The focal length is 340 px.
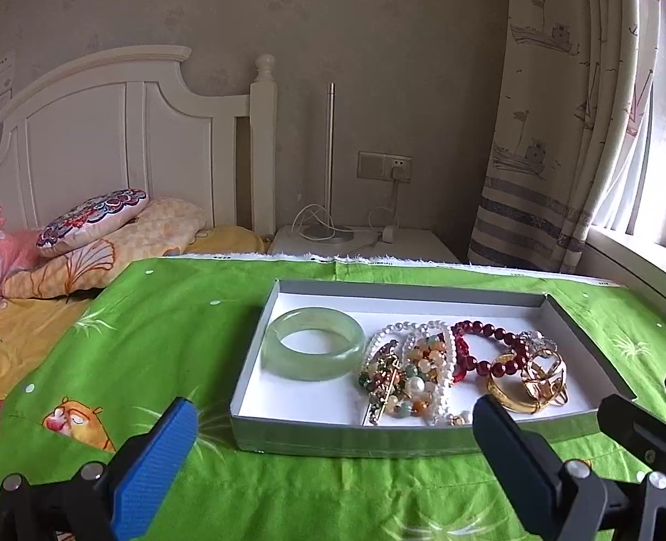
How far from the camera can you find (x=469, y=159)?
1013 millimetres

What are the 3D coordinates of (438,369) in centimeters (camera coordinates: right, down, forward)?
(7.7, 7.0, 22.6)

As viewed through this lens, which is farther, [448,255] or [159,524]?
[448,255]

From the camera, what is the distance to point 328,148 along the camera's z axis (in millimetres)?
935

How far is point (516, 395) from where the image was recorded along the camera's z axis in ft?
0.691

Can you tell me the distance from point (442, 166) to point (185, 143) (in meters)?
0.827

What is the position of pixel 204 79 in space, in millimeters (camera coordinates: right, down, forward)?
(-405, -623, 890)

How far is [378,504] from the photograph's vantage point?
0.464 ft

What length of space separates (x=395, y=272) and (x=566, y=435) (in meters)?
0.270

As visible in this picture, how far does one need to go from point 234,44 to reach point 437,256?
0.901 metres

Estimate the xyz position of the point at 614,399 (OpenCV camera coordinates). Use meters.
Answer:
(0.119, 0.050, 0.095)

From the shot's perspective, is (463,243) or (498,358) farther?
(463,243)

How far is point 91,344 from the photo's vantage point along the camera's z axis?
24.0cm

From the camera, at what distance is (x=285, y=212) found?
1071mm

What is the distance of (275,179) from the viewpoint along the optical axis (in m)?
1.025

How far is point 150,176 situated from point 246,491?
1.092 meters

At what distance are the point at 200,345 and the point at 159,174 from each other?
36.76 inches

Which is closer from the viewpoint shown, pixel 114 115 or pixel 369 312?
pixel 369 312

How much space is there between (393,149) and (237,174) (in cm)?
49.6

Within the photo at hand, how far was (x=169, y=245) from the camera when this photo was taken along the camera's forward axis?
2.567 ft

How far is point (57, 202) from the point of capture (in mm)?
969

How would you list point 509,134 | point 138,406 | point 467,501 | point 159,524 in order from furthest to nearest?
point 509,134
point 138,406
point 467,501
point 159,524

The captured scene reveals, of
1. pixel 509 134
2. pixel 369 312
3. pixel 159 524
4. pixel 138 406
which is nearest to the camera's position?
pixel 159 524
